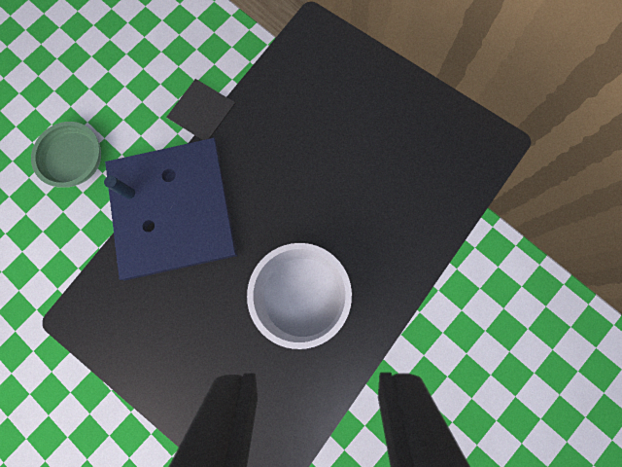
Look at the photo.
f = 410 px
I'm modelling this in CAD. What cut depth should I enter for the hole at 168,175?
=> 0.9 centimeters
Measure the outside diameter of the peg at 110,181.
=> 1.1 centimeters
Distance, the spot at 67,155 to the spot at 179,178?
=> 12.0 centimeters
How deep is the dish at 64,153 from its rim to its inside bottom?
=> 1.0 centimeters
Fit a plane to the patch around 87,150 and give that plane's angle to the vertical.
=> 90°
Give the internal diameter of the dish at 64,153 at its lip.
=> 5.8 centimeters
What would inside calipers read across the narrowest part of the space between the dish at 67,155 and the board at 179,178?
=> 0.6 centimeters
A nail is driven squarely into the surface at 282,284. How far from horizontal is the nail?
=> 90°
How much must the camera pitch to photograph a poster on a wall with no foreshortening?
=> 79°
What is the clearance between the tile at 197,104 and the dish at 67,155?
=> 6.8 centimeters
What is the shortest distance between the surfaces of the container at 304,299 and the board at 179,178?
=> 3.3 centimeters
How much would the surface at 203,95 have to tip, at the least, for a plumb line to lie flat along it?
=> 90°
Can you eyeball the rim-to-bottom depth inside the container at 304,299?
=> 4.4 centimeters
